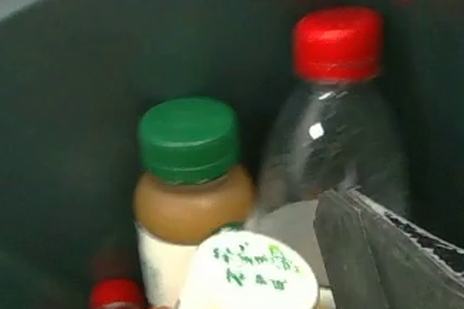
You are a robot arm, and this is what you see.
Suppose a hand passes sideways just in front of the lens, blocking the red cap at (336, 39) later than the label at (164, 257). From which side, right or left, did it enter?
left
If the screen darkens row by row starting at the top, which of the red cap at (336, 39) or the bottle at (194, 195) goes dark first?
the red cap
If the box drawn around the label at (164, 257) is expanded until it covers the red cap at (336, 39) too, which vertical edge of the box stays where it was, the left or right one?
left
